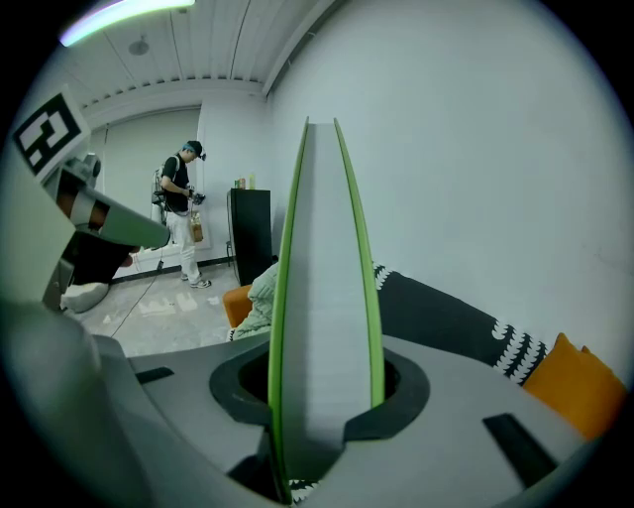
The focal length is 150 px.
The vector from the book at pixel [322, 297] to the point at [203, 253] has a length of 9.3 feet.
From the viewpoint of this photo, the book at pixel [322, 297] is 0.2 feet away.
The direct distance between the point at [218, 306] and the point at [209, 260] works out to 4.2 feet.
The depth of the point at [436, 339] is 1.2 feet.
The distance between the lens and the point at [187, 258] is 4.9 feet.
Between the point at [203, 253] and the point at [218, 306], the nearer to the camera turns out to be the point at [218, 306].
